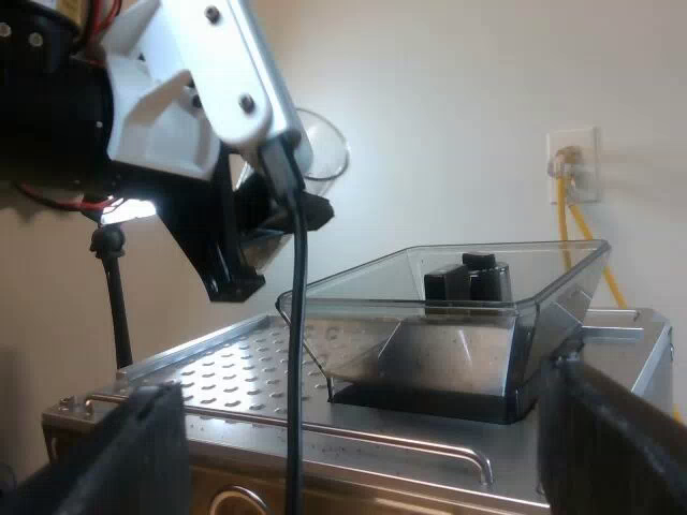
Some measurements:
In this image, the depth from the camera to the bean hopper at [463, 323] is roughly 28.4 centimetres.
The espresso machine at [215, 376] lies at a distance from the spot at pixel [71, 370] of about 162.3 centimetres.
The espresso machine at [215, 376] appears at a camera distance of 40.8 centimetres.
